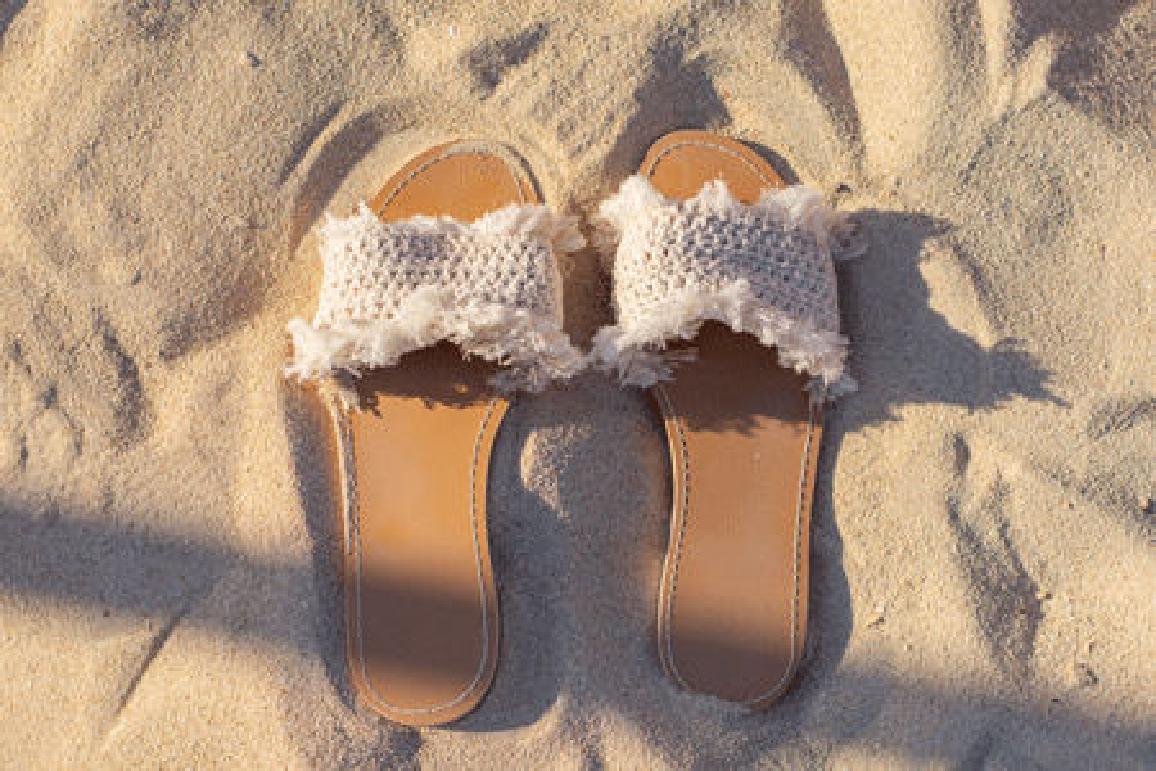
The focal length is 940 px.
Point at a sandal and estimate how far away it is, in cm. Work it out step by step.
Pixel: (432, 409)
Endpoints: (407, 723), (458, 142)
Size in pixels = sqrt((458 - 407)**2 + (723 - 142)**2) = 583 px
Actual size ~ 25.5 cm
Distance = focal length * actual size / size in pixels = 940 * 25.5 / 583 = 41.1 cm
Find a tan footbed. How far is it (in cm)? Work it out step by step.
Pixel: (427, 484)
Endpoints: (412, 720), (453, 145)
Size in pixels = sqrt((453 - 412)**2 + (720 - 145)**2) = 576 px
Actual size ~ 25.4 cm
Distance = focal length * actual size / size in pixels = 940 * 25.4 / 576 = 41.5 cm
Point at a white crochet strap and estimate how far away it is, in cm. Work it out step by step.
Pixel: (443, 294)
Endpoints: (289, 325), (561, 286)
Size in pixels = sqrt((561 - 289)**2 + (325 - 286)**2) = 275 px
Actual size ~ 11.7 cm
Distance = focal length * actual size / size in pixels = 940 * 11.7 / 275 = 40.0 cm
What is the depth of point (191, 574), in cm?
41.6
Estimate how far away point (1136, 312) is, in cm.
42.3
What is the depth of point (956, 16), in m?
0.42
